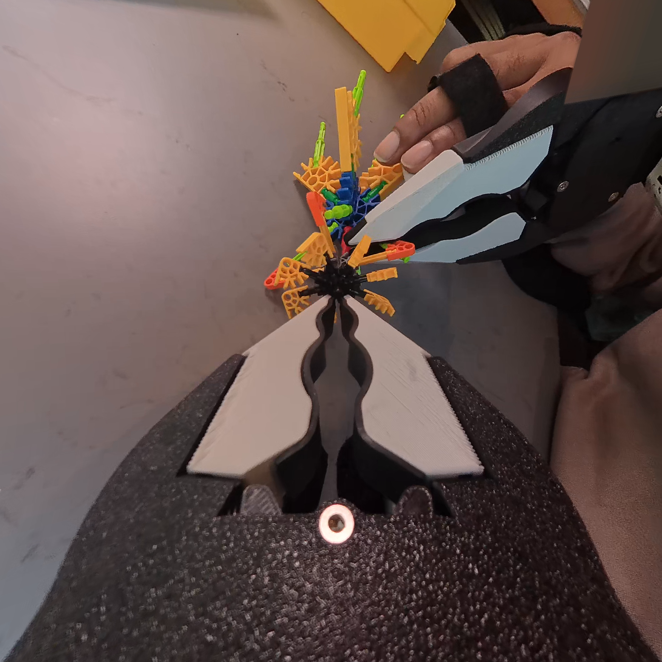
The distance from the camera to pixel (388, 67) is 309mm.
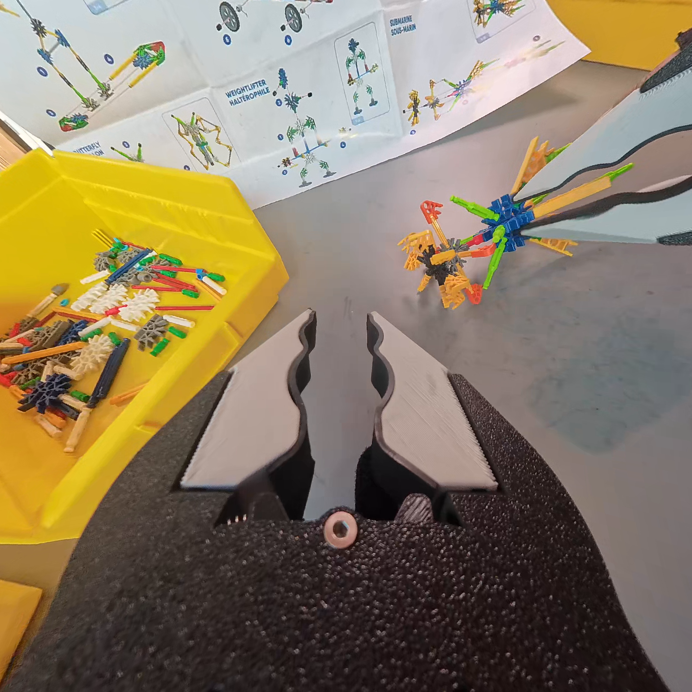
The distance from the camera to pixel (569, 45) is 299mm.
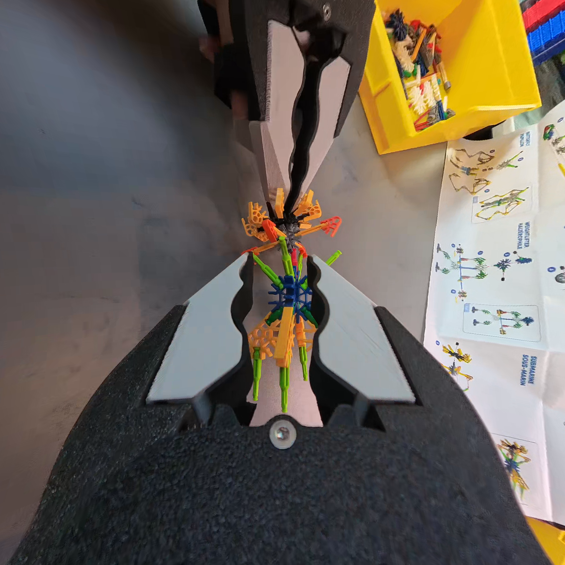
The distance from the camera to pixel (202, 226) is 179mm.
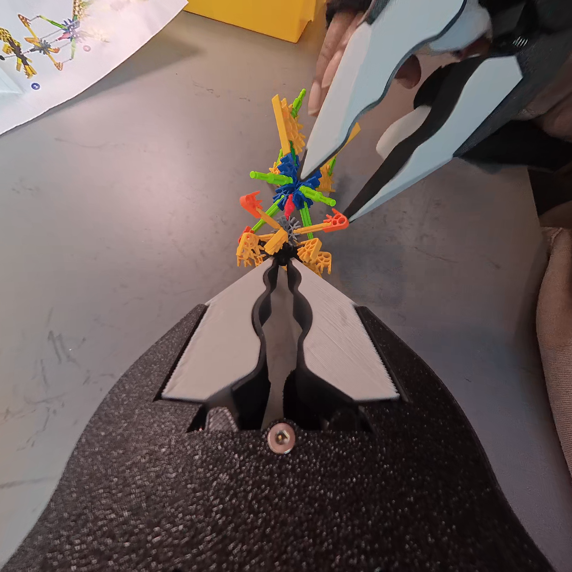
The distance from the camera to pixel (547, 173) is 260mm.
